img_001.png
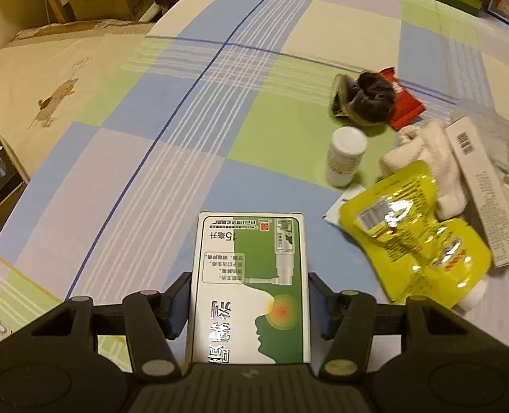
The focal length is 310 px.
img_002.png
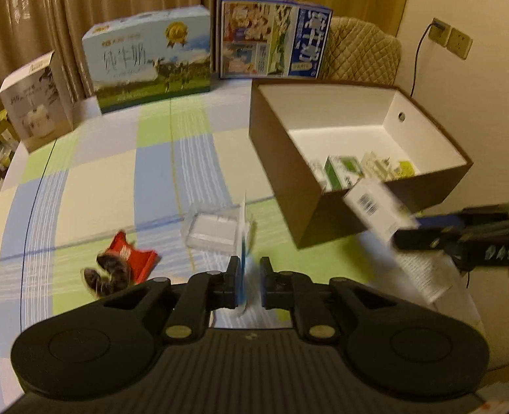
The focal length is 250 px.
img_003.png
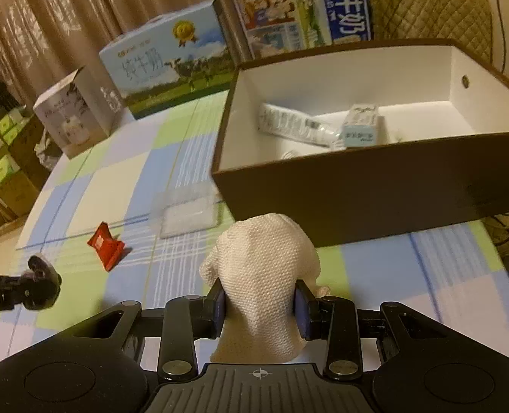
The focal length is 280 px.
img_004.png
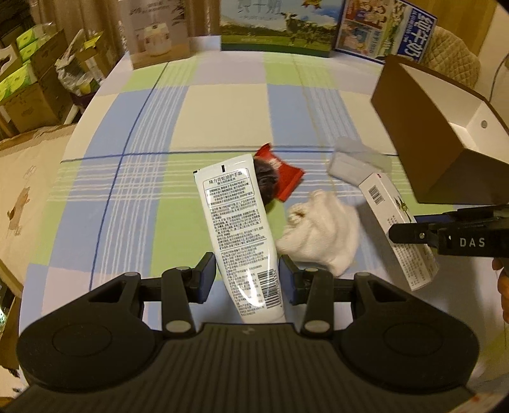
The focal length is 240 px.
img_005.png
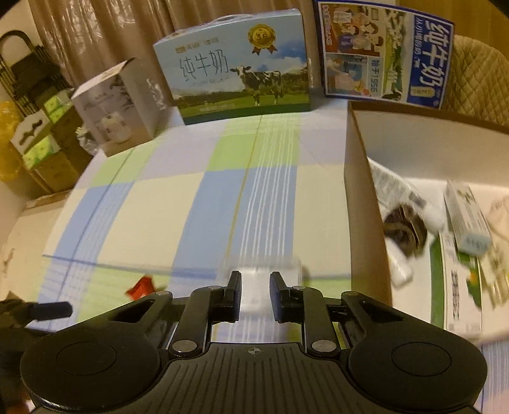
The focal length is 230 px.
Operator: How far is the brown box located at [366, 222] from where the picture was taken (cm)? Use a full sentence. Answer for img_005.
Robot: Looking through the camera, the brown box located at [366, 222] is about 16.9 centimetres away.
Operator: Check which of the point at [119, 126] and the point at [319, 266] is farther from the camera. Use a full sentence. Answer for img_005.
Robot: Of the point at [119, 126] and the point at [319, 266], the one with the larger depth is the point at [119, 126].
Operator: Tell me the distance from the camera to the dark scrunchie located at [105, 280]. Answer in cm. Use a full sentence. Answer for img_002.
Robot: The distance between the lens and the dark scrunchie located at [105, 280] is 23.8 centimetres.
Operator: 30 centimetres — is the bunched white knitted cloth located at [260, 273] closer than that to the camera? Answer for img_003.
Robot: yes
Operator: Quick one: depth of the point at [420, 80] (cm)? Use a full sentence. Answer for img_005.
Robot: The point at [420, 80] lies at roughly 32.9 centimetres from the camera.
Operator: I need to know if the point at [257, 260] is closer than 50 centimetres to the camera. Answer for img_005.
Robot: yes
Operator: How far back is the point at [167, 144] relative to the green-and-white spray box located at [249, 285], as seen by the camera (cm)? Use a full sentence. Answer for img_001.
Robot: The offset in depth of the point at [167, 144] relative to the green-and-white spray box located at [249, 285] is 14.0 centimetres.
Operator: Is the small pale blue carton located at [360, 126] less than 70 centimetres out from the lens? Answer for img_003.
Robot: yes
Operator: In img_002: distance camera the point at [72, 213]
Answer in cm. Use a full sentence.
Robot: The distance between the lens and the point at [72, 213] is 31.5 centimetres.
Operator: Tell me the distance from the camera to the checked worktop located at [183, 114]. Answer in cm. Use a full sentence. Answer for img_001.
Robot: The distance from the camera to the checked worktop located at [183, 114] is 29.9 centimetres.
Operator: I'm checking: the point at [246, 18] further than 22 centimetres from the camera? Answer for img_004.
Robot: yes
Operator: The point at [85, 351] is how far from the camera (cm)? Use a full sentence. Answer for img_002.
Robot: By my estimate, the point at [85, 351] is 4.3 centimetres from the camera.
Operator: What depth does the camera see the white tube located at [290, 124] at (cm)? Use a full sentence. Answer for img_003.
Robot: From the lens, the white tube located at [290, 124] is about 39.6 centimetres away.
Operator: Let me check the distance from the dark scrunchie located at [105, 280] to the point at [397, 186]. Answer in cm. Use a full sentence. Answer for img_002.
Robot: The segment joining the dark scrunchie located at [105, 280] and the point at [397, 186] has a length of 35.8 centimetres.
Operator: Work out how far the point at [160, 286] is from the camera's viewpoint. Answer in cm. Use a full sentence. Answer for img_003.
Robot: The z-distance from the camera to the point at [160, 286] is 30.4 centimetres.
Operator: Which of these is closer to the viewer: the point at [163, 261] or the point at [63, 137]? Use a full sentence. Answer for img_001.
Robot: Between the point at [163, 261] and the point at [63, 137], the one closer to the camera is the point at [163, 261].
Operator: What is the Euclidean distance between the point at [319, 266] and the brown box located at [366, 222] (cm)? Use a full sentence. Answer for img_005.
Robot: The vector from the point at [319, 266] to the brown box located at [366, 222] has a length of 9.1 centimetres.
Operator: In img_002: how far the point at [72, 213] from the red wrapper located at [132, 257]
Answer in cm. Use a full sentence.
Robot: Between the point at [72, 213] and the red wrapper located at [132, 257], the distance is 15.9 centimetres.
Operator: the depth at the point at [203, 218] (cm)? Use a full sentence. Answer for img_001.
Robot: The distance between the lens and the point at [203, 218] is 15.8 centimetres.
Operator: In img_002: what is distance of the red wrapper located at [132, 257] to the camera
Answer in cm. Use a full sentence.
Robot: The red wrapper located at [132, 257] sits 26.8 centimetres from the camera.
